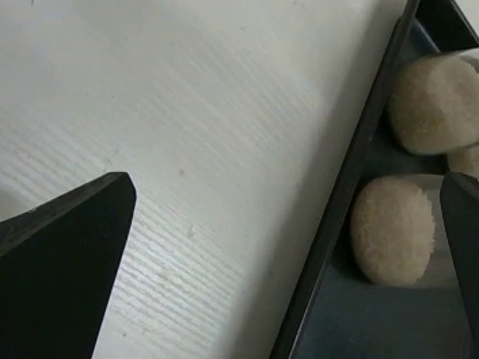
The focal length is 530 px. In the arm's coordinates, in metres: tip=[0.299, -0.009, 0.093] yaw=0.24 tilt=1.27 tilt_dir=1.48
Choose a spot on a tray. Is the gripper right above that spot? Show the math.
Tray: pixel (391, 340)
Where the gripper would land: (135, 203)
Offset right in the picture ≈ 0.168 m
Offset up in the picture ≈ -0.068 m
Picture right, in the arm's axes = (cos(yaw), sin(yaw)) = (cos(0.24), sin(0.24)) = (0.971, 0.238)
Picture up, in the arm's axes = (-sin(yaw), cos(yaw)) = (-0.238, 0.971)
Move = offset right × picture right + offset up × picture up = 0.168 × (0.971, 0.238) + (-0.068) × (-0.238, 0.971) = (0.179, -0.026) m
Goal = tip + move = (0.299, -0.009) + (0.179, -0.026) = (0.478, -0.035) m
Length of the move = √(0.179² + (-0.026)²) = 0.181 m
Lined up (within 0.02 m)? 0.181 ≥ 0.02, so no
